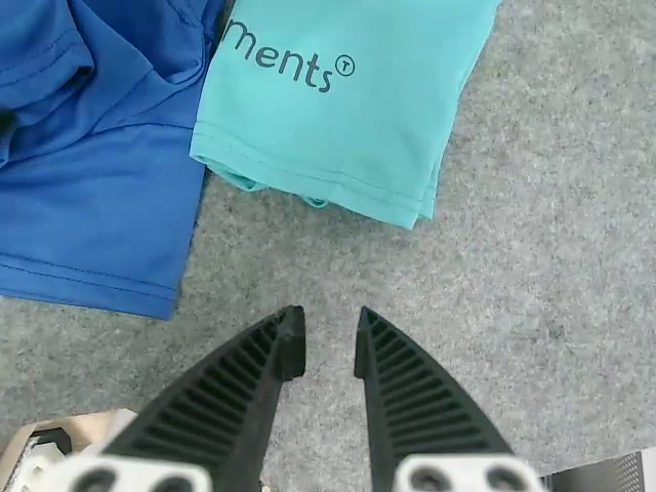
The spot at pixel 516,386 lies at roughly 0.317 m from the camera.
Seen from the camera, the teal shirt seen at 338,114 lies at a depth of 0.252 m.
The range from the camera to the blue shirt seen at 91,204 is 0.238 m.
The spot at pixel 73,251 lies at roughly 0.237 m from the camera.
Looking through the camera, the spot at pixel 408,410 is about 0.092 m away.
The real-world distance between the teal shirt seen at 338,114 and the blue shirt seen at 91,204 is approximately 0.137 m.
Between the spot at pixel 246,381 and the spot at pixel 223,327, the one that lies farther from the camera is the spot at pixel 223,327.
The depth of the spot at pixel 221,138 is 0.228 m.
